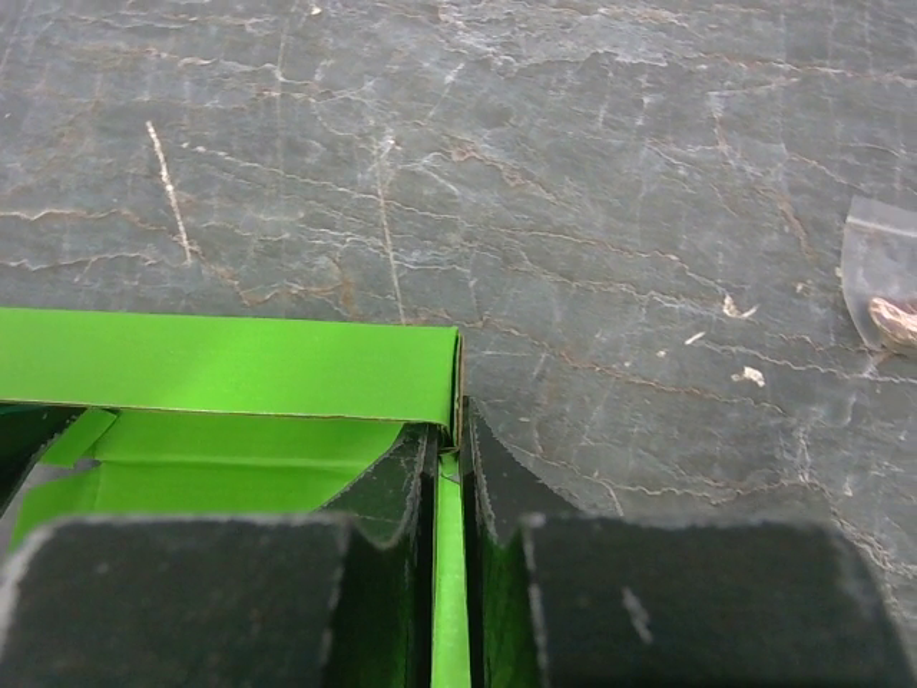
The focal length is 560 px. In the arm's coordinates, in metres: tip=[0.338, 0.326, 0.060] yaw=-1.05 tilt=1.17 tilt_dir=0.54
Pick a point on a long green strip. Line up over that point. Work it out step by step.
Long green strip: at (450, 612)
Where the gripper would land: (447, 413)
Offset right in the image ~ -0.002 m
Offset up in the image ~ -0.056 m
Image right, in the arm's axes = (cos(yaw), sin(yaw)) = (cos(-1.05), sin(-1.05)) = (0.498, -0.867)
Image up, in the arm's axes = (-sin(yaw), cos(yaw)) = (0.867, 0.498)
Move = offset right * image right + offset up * image up = -0.002 * (0.498, -0.867) + (-0.056) * (0.867, 0.498) = (-0.050, -0.026) m
Target = tip + move = (0.338, 0.326) + (-0.050, -0.026) = (0.288, 0.300) m
Length of the move = sqrt((-0.050)**2 + (-0.026)**2) = 0.056 m
Lined up already (within 0.02 m)? 0.056 >= 0.02, so no
